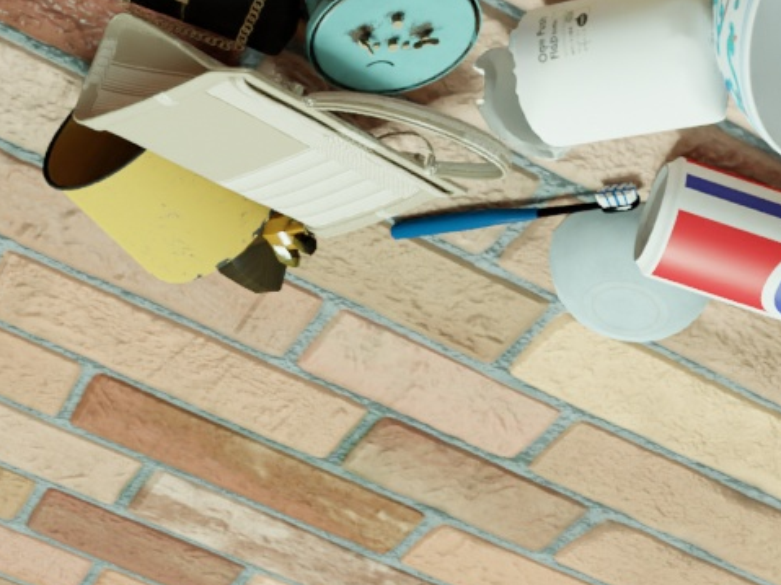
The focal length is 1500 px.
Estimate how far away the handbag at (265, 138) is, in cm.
76.0
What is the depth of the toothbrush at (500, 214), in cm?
90.1
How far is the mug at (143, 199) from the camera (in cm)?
86.7
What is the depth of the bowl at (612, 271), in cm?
90.9
